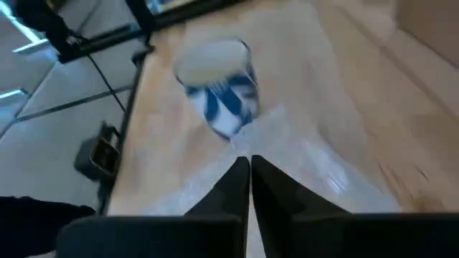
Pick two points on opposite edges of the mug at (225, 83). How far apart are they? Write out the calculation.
True size: about 10.7 cm
Edges: (202, 45), (248, 122)
Apparent size = sqrt((248 - 202)^2 + (122 - 45)^2) = 90 px
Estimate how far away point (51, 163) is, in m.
1.605
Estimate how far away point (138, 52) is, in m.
0.555
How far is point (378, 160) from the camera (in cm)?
24.2
